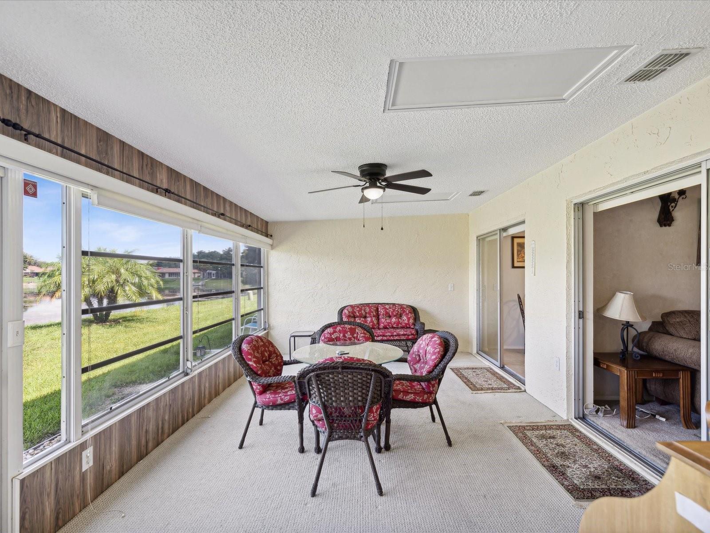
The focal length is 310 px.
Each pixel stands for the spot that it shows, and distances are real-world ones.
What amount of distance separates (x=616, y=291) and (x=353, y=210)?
3514 mm

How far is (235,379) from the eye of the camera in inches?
172

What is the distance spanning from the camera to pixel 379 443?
2500 mm

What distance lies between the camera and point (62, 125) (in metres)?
1.90

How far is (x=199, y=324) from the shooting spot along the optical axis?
3600 mm

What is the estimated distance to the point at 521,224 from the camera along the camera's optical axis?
13.1ft

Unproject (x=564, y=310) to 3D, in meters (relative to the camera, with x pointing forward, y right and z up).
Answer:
(2.96, 1.97, -0.41)

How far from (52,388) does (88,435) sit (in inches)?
14.9

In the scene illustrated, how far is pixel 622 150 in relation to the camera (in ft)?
7.53

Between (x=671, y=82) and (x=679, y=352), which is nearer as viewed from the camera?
(x=671, y=82)

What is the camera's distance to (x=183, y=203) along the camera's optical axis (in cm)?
319

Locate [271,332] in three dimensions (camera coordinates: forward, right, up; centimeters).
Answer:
(596, -158, -126)

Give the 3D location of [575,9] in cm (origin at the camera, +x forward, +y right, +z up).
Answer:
(125, 88, 102)

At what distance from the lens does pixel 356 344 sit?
10.9 feet

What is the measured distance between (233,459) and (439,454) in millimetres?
1615

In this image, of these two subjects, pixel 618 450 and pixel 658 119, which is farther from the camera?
pixel 618 450

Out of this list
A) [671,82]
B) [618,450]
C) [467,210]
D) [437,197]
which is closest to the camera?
[671,82]

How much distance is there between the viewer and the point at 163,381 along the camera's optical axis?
2.96 meters

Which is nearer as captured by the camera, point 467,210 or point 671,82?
point 671,82

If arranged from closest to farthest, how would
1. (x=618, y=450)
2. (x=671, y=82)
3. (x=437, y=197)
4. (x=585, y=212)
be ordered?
(x=671, y=82)
(x=618, y=450)
(x=585, y=212)
(x=437, y=197)

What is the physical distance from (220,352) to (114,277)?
1.97 metres

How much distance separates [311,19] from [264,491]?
8.71 ft

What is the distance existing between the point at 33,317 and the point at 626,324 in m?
4.61
